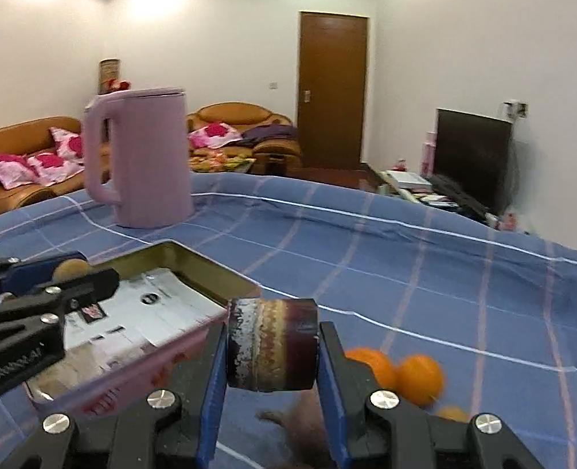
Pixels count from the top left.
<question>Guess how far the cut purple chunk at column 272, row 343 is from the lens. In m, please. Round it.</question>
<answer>Depth: 0.10 meters.</answer>
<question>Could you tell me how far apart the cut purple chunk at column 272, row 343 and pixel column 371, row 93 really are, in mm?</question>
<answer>Somewhere around 4601 millimeters.</answer>
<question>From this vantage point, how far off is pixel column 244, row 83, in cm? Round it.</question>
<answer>409 centimeters or so.</answer>
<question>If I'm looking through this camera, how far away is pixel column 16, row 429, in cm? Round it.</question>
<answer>16 centimeters, roughly.</answer>
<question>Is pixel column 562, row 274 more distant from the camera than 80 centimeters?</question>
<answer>No</answer>
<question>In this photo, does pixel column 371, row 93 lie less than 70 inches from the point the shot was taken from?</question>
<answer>No</answer>
